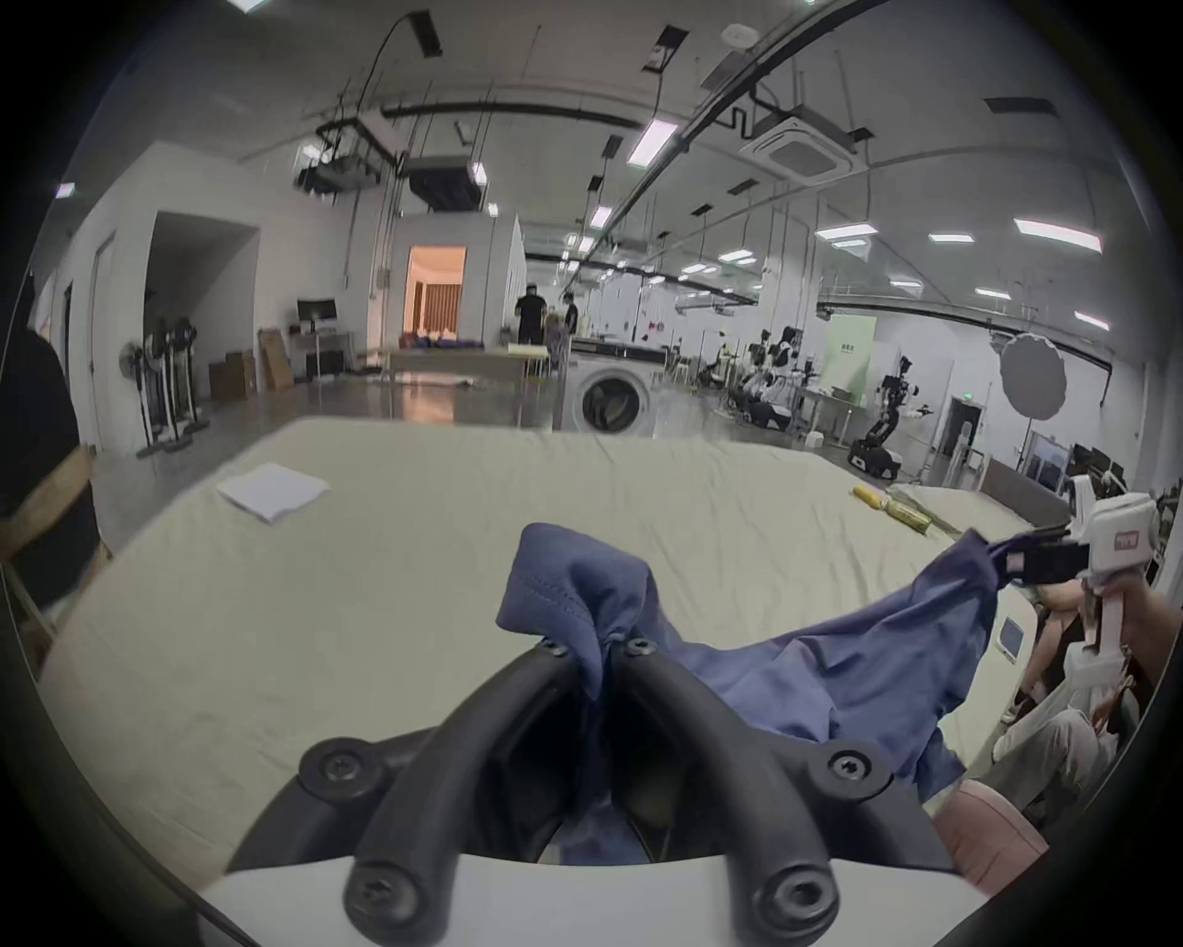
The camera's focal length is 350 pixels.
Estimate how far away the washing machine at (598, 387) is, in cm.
214.3
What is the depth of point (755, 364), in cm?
568.9
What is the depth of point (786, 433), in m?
4.74
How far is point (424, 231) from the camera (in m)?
5.06
